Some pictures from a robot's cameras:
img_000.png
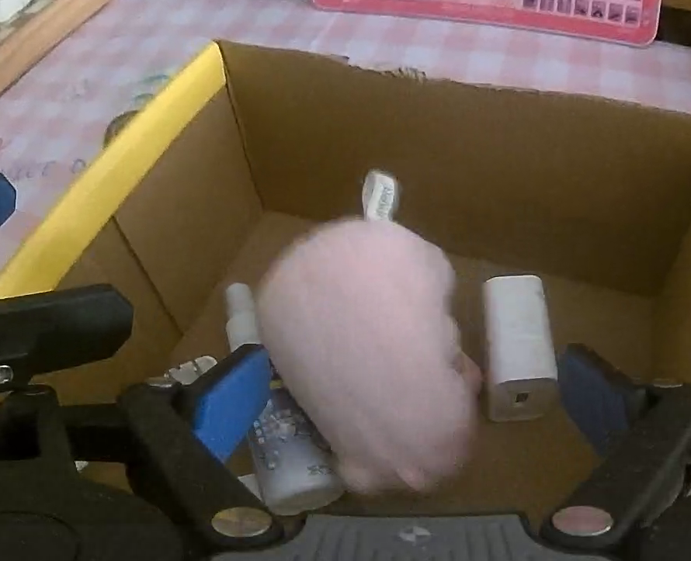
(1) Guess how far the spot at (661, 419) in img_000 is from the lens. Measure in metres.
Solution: 0.078
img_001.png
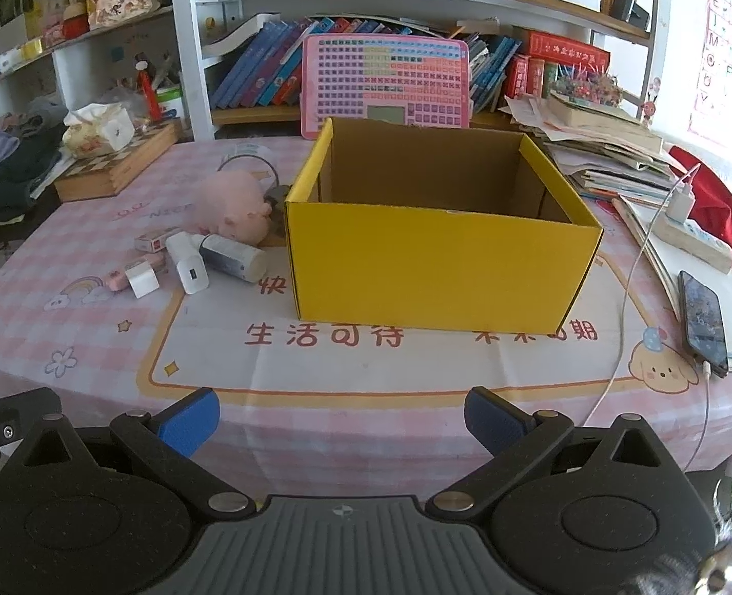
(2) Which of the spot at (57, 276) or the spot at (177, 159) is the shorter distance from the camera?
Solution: spot at (57, 276)
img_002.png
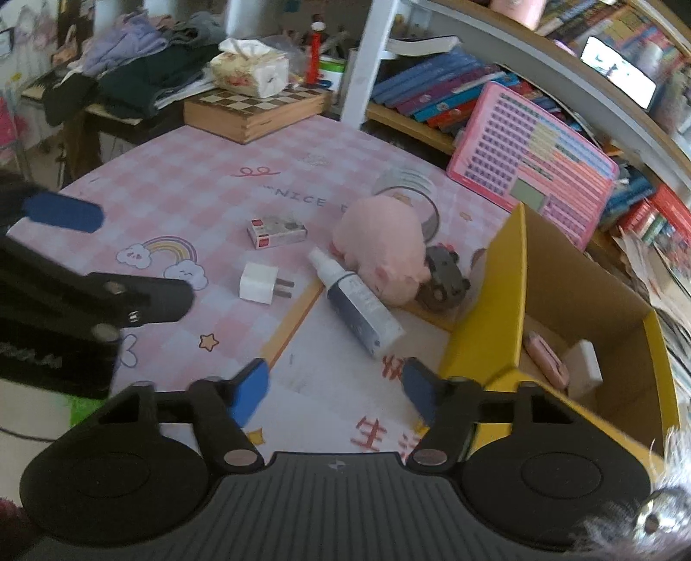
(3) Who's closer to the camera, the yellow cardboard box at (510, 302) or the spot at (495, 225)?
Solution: yellow cardboard box at (510, 302)
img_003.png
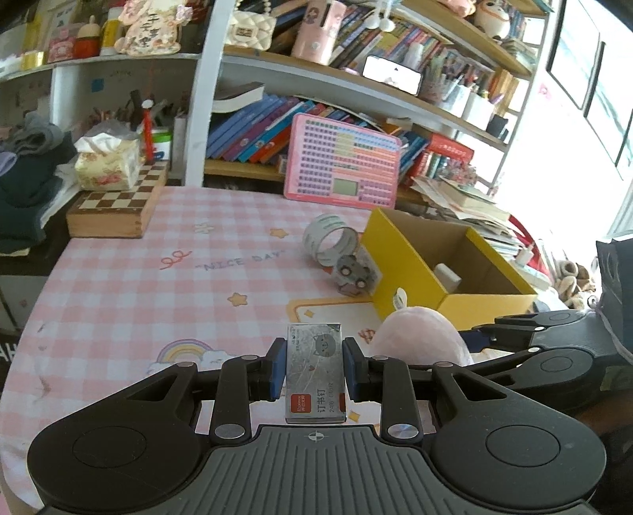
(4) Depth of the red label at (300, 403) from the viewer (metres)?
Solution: 0.123
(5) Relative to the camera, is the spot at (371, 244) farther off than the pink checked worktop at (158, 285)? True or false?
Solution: True
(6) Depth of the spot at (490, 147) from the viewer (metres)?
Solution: 0.930
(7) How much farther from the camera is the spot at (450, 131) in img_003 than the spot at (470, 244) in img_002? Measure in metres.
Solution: 0.611
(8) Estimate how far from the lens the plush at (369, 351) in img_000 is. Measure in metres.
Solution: 0.206
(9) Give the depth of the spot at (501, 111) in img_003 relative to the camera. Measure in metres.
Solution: 0.759
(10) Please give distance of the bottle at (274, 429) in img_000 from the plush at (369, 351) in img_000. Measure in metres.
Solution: 0.057
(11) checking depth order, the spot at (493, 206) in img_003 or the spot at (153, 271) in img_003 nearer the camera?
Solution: spot at (153, 271) in img_003
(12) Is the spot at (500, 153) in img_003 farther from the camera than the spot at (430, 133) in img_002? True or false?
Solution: True
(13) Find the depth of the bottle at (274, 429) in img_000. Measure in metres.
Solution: 0.229
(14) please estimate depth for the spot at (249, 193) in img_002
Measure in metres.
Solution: 0.371
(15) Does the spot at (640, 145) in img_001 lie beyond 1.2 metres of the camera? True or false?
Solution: False
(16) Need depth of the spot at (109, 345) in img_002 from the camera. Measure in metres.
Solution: 0.071
